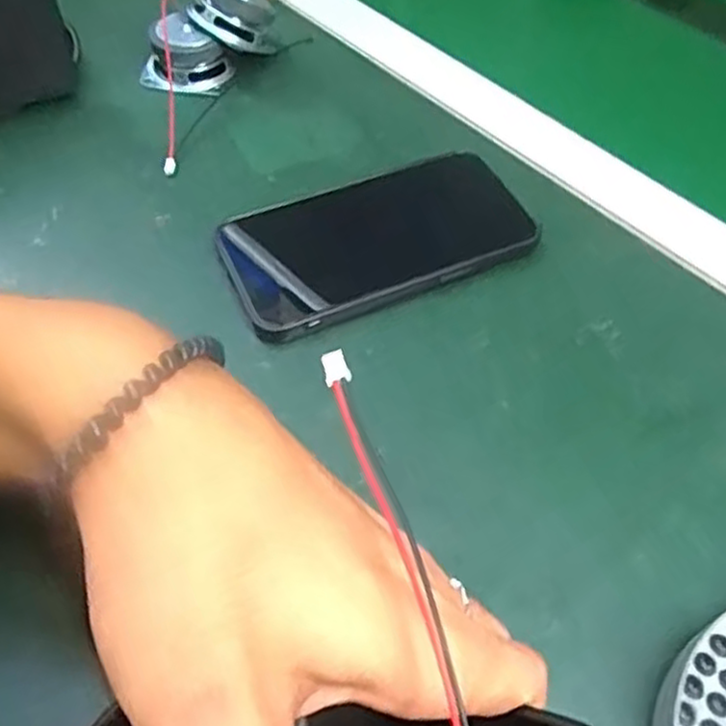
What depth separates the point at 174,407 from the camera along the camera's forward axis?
0.518 feet

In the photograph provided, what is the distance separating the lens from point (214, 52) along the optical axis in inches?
16.27

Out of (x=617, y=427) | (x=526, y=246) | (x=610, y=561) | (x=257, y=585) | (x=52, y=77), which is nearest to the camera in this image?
(x=257, y=585)

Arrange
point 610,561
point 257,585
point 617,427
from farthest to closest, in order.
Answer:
point 617,427
point 610,561
point 257,585

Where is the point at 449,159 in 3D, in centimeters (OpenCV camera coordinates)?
(4.5, -10.6, 37.9)

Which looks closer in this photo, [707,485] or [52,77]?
[707,485]

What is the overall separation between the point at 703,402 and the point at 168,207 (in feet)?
0.87

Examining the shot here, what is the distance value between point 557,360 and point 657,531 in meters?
0.08

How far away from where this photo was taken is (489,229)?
365mm

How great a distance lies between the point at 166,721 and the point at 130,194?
0.29m

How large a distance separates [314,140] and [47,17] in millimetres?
147

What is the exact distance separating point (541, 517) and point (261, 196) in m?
0.21

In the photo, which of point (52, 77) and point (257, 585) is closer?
point (257, 585)

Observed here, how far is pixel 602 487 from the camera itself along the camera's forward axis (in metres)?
0.29

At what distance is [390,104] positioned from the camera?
1.388 feet

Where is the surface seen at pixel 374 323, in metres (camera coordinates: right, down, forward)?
(0.005, -0.018, 0.326)

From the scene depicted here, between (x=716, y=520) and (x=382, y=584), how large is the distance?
169 mm

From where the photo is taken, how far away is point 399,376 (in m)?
0.31

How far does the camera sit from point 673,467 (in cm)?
29.2

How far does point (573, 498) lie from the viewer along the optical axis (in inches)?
11.18

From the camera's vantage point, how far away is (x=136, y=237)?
0.36 meters

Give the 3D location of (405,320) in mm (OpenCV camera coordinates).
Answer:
(19, -19, 329)
